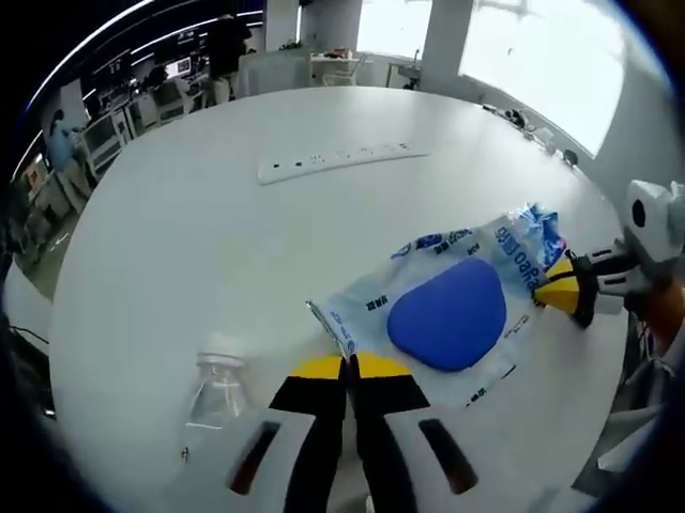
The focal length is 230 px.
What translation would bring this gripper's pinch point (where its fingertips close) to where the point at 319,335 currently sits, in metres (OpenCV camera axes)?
(-0.021, 0.011, 0.040)

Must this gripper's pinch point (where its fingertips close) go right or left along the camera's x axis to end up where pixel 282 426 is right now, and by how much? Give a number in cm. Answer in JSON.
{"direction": "left", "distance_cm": 1.9}

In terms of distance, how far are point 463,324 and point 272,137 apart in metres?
0.416

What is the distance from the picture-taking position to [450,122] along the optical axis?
559 mm

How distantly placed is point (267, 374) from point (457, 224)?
10.19 inches

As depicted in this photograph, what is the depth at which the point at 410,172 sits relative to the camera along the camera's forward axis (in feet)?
1.044

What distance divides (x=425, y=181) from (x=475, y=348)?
0.252 m

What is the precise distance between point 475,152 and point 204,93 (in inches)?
109.50

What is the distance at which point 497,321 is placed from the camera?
0.145 metres

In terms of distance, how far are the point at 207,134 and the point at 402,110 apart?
531 mm

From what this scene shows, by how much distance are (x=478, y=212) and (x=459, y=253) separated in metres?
0.143

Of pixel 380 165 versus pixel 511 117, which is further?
pixel 511 117

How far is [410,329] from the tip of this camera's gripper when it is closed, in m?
0.043

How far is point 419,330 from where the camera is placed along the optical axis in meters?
0.135

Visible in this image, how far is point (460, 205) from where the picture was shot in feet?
0.925

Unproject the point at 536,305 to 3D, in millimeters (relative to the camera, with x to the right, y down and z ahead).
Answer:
(177, 48, 155)

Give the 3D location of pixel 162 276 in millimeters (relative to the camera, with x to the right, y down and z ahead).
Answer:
(-195, 22, 174)

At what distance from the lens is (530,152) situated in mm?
598

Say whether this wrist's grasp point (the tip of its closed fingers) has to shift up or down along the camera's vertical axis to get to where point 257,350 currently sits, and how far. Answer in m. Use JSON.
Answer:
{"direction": "down", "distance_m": 0.022}

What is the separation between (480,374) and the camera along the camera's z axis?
0.123 meters

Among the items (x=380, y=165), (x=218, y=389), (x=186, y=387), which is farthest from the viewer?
(x=380, y=165)

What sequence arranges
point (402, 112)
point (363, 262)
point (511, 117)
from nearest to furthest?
point (363, 262), point (402, 112), point (511, 117)

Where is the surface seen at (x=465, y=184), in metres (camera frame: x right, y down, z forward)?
(0.188, -0.115, 0.322)

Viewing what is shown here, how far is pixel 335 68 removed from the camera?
7.896ft

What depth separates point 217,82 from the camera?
4.872 ft

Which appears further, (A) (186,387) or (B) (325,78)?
(B) (325,78)

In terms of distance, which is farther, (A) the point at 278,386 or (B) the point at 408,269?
(B) the point at 408,269
